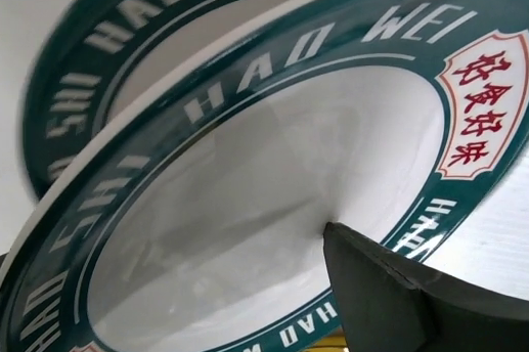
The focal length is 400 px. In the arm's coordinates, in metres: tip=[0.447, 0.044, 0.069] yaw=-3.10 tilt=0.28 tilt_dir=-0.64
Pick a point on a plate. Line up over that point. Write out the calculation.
Plate: pixel (372, 104)
Going straight down, the gripper lands at: (202, 230)
Gap right in the picture ≈ 0.050 m
Gap up in the picture ≈ 0.050 m
Picture right, in the arm's axes = (cos(yaw), sin(yaw)) = (cos(-3.10), sin(-3.10)) = (-0.999, -0.042)
Picture up, in the arm's axes = (-sin(yaw), cos(yaw)) = (0.042, -0.999)
Move = gap right × picture right + gap up × picture up = 0.050 × (-0.999, -0.042) + 0.050 × (0.042, -0.999) = (-0.048, -0.052) m
Goal = tip + move = (0.447, 0.044) + (-0.048, -0.052) = (0.399, -0.008) m
Distance to move = √((-0.048)² + (-0.052)²) = 0.071 m
Lined up before moving (within 0.02 m)? 0.071 ≥ 0.02, so no
